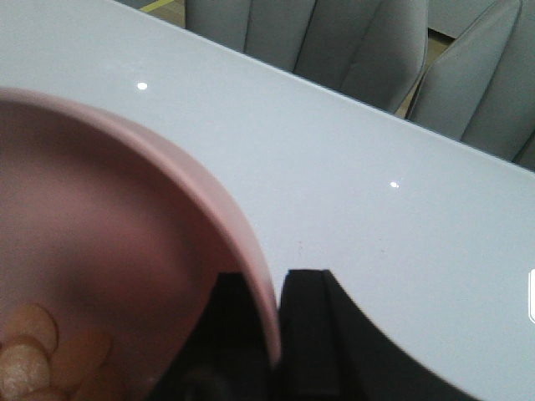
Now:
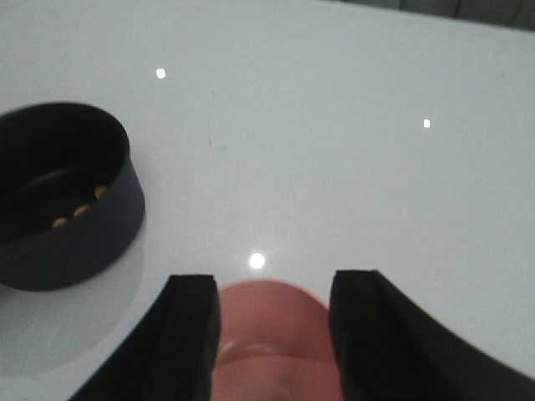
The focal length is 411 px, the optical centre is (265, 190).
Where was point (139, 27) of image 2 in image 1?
[191, 97]
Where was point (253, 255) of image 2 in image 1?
out of view
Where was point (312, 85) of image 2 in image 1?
[424, 242]
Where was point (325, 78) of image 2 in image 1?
[439, 234]
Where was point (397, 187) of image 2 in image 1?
out of view
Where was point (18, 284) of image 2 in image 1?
out of view
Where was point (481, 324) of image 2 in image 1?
out of view
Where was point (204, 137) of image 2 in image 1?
hidden
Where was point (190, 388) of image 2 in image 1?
on the gripper
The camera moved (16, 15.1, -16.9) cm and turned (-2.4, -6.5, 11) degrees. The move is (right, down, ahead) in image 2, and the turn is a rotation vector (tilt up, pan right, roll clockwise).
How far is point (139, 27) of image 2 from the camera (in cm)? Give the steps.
Same point in image 1: (191, 97)
Lens distortion: small
Without the rotation = (191, 97) rotated by (2.4, 6.5, -11) degrees = (220, 92)
Parallax in x = 220 - 139 = 81 px
Pixels from centre = 220 - 265 = -45 px
Depth = (focal length * move right - pixels from centre * move ahead) / parallax = (411 * 16 - (-45) * (-16.9)) / 81 = (6576 - 760.5) / 81 = 5815.5 / 81 = 71.8 cm
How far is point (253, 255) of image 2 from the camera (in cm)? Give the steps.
Same point in image 1: out of view, so can't triangulate
Estimated depth ≈ 40.1 cm
